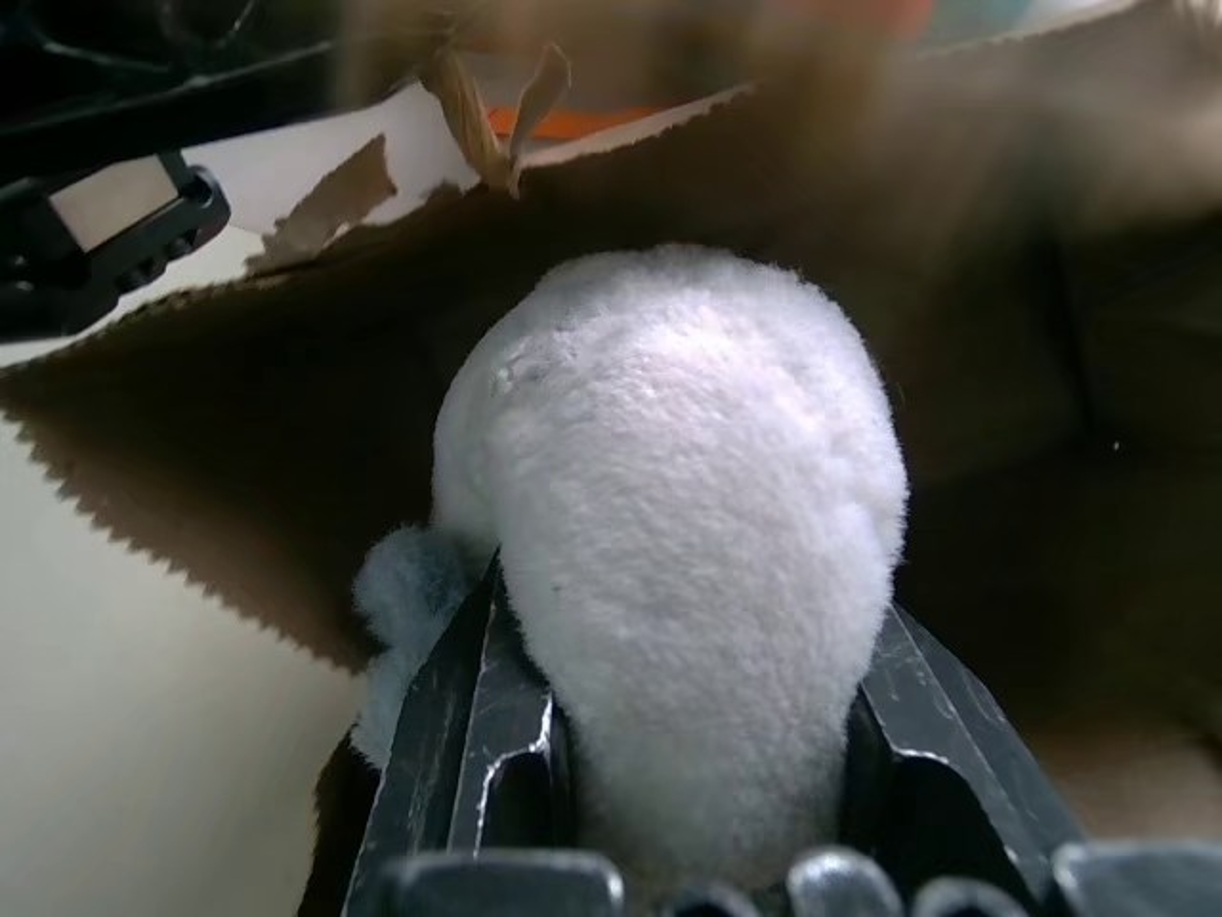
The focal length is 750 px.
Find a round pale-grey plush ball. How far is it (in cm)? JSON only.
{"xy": [676, 535], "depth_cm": 6.0}
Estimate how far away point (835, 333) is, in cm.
7.1
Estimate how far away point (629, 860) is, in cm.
6.2
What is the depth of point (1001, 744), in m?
0.059
